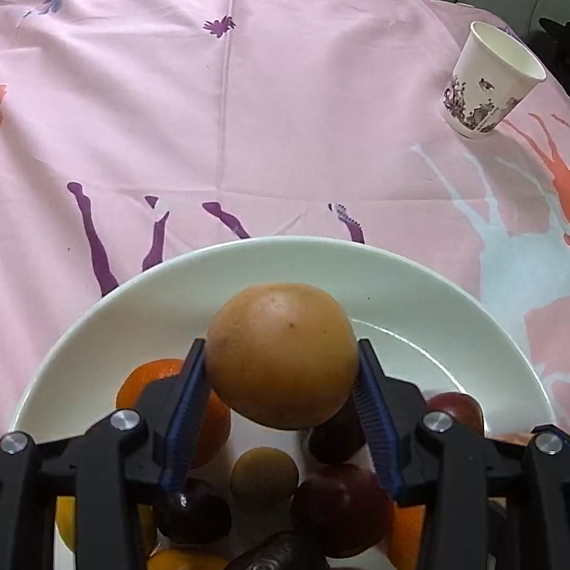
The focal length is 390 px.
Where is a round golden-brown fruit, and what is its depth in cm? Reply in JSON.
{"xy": [281, 344], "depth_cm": 9.8}
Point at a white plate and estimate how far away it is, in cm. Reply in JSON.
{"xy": [431, 336], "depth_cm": 17.7}
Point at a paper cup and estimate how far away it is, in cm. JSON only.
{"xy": [498, 69], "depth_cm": 22.7}
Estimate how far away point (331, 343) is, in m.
0.10
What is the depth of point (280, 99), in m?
0.27
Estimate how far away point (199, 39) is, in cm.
29.9
